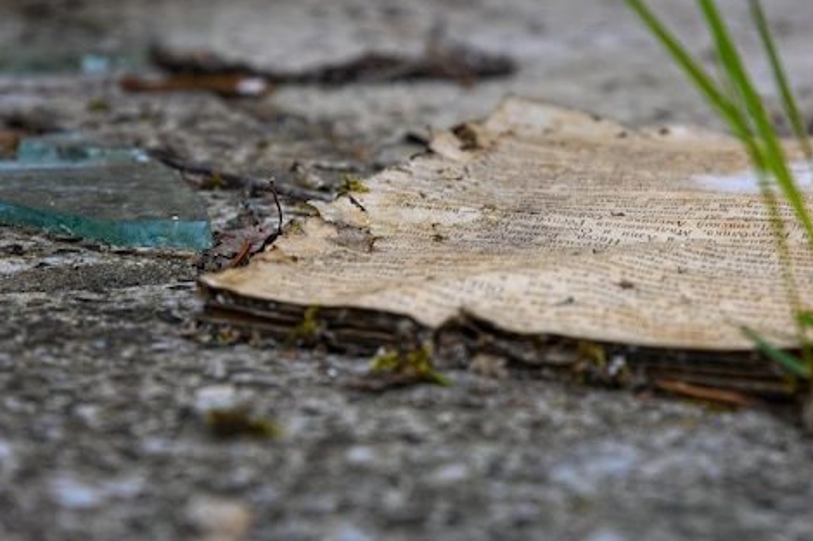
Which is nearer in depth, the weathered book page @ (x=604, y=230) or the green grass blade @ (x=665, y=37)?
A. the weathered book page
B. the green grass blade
B
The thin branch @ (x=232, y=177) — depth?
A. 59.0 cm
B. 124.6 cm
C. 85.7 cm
A
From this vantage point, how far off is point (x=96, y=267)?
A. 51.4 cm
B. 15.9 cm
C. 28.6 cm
A
